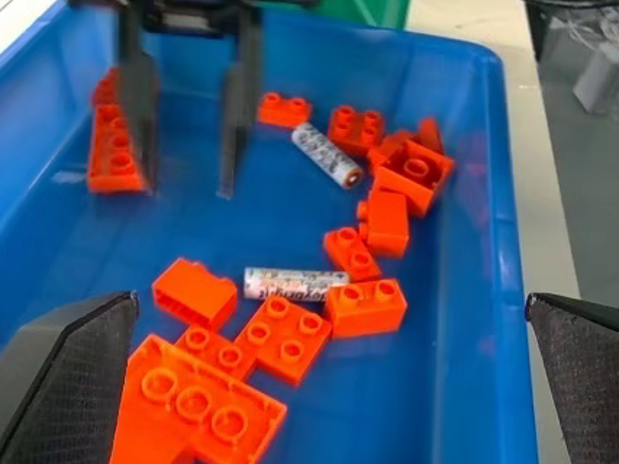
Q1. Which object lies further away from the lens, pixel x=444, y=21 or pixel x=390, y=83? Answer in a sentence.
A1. Pixel x=444, y=21 is further.

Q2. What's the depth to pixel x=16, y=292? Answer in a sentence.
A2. That's 23.2cm.

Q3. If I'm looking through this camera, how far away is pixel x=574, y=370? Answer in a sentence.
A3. It's 8.8cm away.

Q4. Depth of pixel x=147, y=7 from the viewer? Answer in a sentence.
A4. It's 23.7cm away.

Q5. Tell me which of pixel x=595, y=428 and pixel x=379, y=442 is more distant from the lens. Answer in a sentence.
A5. It's pixel x=379, y=442.

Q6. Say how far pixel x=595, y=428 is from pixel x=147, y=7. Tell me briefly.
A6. Best guess: 22.5cm.

